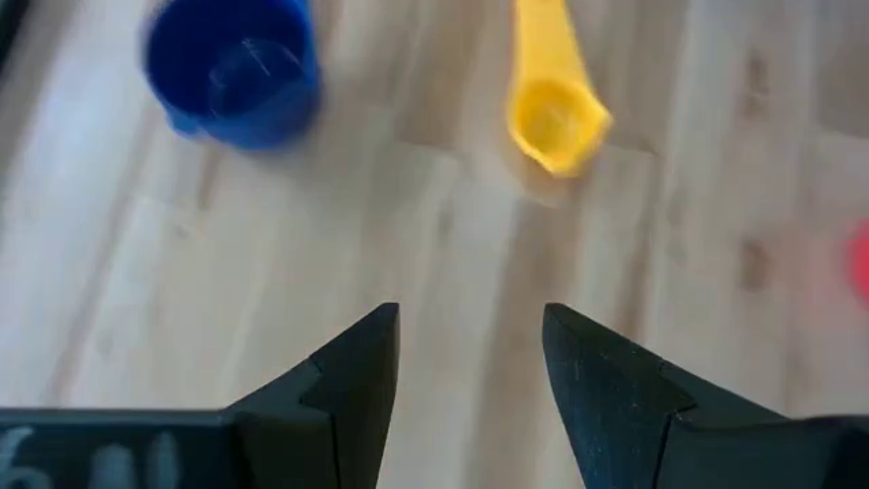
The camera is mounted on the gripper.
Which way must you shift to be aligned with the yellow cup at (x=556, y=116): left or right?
right
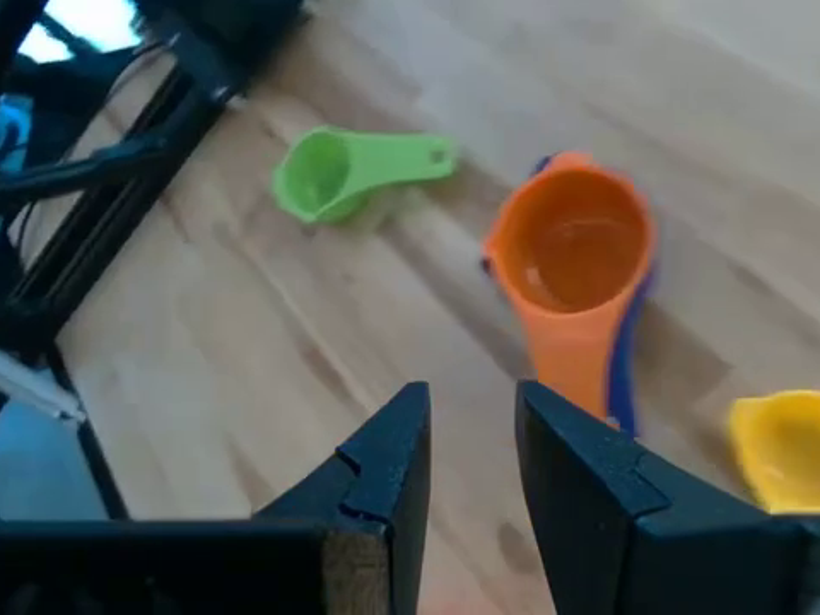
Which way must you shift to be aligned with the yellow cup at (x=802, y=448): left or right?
right
